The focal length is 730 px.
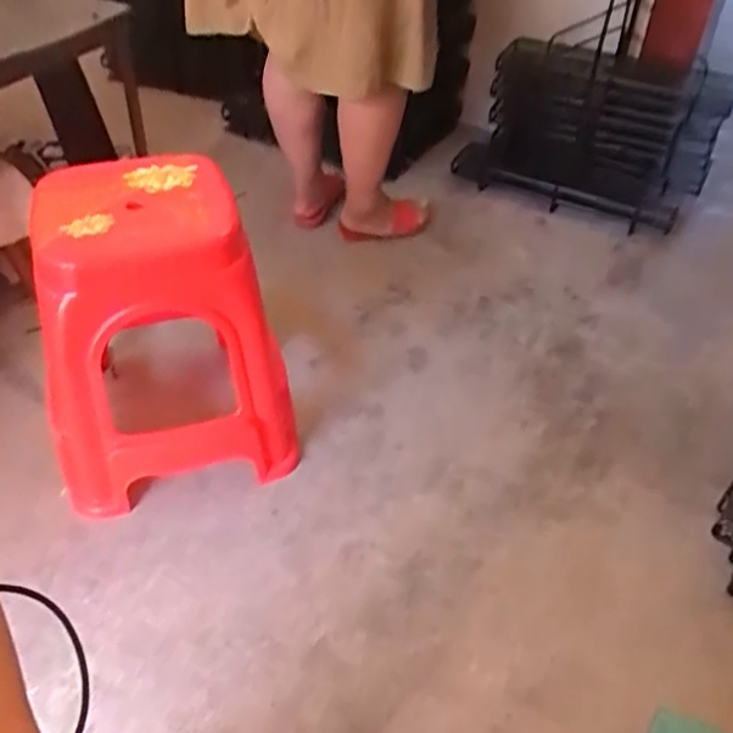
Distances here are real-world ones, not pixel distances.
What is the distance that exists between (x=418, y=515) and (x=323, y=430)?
316 mm

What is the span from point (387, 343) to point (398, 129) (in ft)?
1.684

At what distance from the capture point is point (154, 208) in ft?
3.713

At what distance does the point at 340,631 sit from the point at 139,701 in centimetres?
30.2

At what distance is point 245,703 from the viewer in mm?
1056

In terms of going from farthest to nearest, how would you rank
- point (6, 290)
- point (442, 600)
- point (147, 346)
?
point (6, 290)
point (147, 346)
point (442, 600)

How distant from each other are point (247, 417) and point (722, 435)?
3.137 feet

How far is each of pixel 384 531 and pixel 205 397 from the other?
0.532m

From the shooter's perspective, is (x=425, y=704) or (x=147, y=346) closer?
(x=425, y=704)

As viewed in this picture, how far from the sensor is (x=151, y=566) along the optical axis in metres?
1.212

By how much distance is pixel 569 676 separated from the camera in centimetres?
107.5

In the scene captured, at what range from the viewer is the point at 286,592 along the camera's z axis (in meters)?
1.160

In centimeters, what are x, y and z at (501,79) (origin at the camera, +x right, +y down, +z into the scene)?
(40.9, -87.2, 222.5)

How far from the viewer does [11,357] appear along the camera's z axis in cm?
176.9

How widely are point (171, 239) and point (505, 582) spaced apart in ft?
2.442

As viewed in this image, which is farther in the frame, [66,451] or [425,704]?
[66,451]

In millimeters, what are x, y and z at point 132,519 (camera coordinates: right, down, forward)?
(-405, 264, 1263)

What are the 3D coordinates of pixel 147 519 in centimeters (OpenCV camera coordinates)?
(-38.0, 26.6, 127.1)

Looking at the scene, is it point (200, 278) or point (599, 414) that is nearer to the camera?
point (200, 278)

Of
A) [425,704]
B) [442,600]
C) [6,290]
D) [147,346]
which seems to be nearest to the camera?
[425,704]

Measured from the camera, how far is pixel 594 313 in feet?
5.847

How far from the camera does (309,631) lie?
1.109 m

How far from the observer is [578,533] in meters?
1.252
